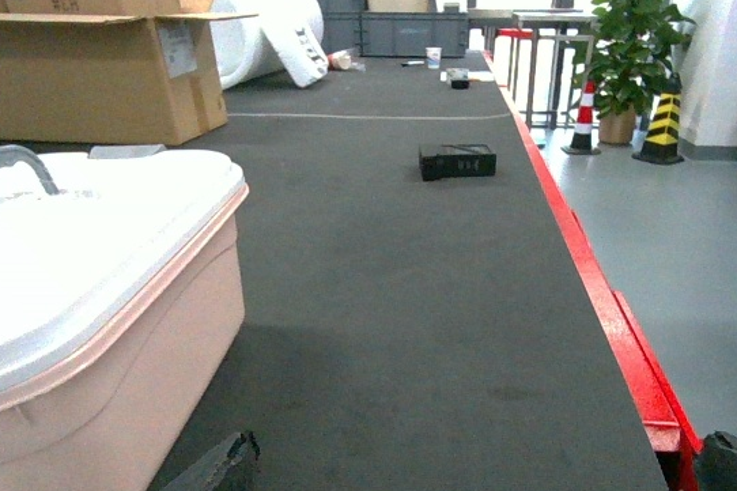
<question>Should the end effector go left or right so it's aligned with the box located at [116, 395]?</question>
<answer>Left</answer>
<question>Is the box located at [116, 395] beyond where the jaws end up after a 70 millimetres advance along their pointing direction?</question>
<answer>Yes</answer>
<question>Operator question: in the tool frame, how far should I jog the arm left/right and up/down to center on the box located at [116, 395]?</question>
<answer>181 millimetres to the left / 111 millimetres down</answer>
